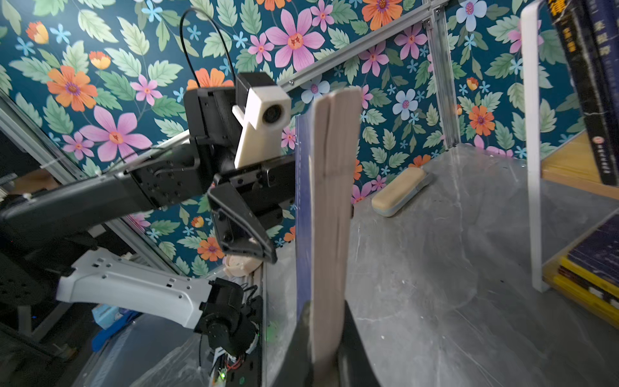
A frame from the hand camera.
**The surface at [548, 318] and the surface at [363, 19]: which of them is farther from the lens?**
The surface at [363, 19].

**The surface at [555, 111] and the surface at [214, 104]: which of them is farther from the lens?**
The surface at [555, 111].

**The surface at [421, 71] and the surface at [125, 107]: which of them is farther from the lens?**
The surface at [421, 71].

